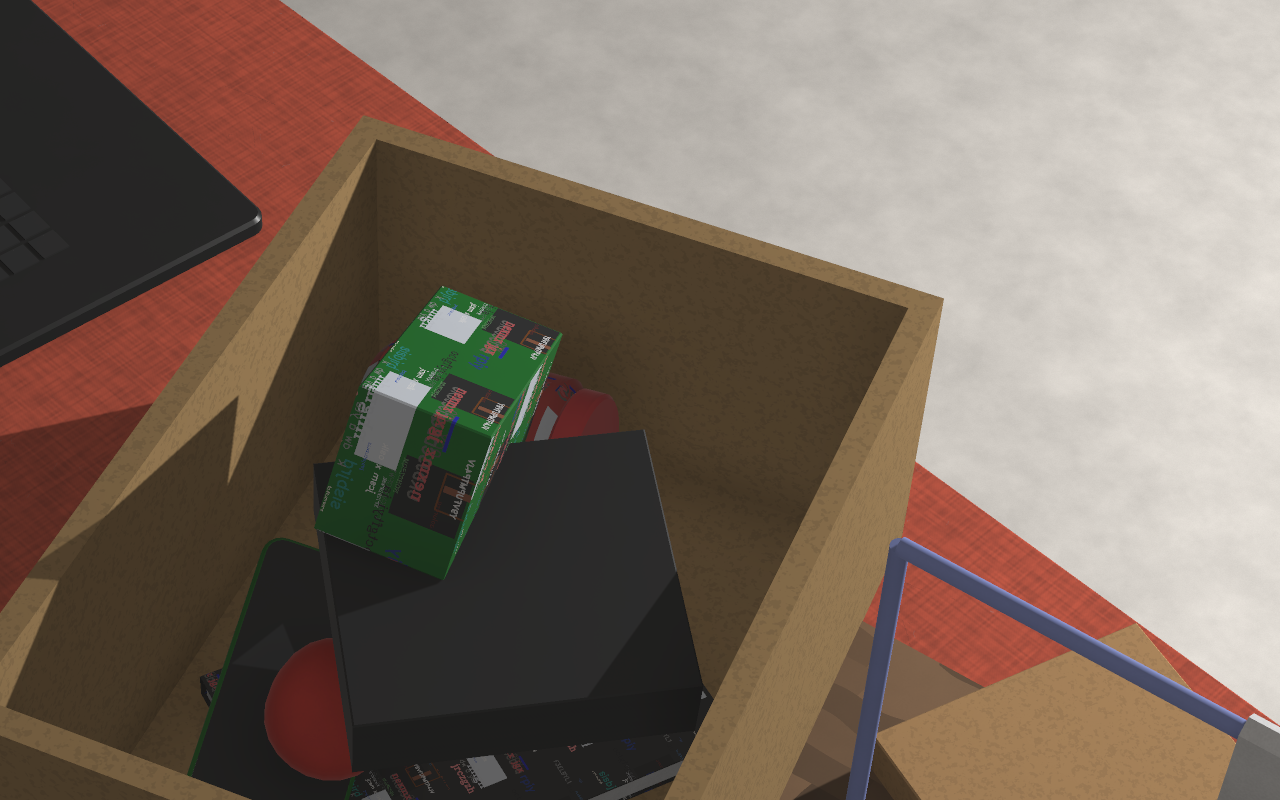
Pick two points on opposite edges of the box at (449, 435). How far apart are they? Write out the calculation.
Physical span: about 7.1 cm
Endpoints: (355, 398), (502, 456)
Span in the image = sqrt((502 - 355)^2 + (456 - 398)^2) = 158 px
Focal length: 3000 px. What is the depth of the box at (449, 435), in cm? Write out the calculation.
Distance = focal length * physical span / span in the image = 3000 * 7.1 / 158 = 134.8 cm
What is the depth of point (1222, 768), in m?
1.402
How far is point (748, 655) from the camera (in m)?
1.248
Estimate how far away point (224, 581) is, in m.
1.450
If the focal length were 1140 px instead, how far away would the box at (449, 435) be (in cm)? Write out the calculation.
Distance = focal length * physical span / span in the image = 1140 * 7.1 / 158 = 51.2 cm
